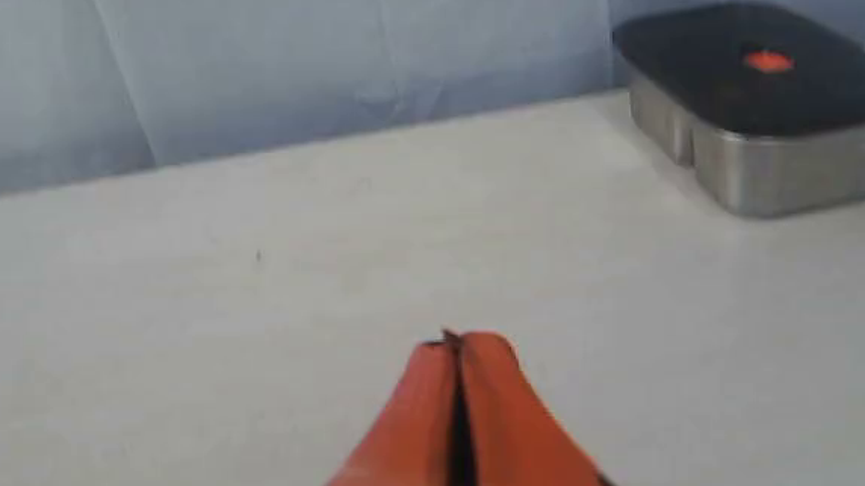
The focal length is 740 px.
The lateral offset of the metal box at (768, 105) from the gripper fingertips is twenty-one centimetres right.
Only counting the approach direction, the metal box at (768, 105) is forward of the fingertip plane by thirty-eight centimetres.
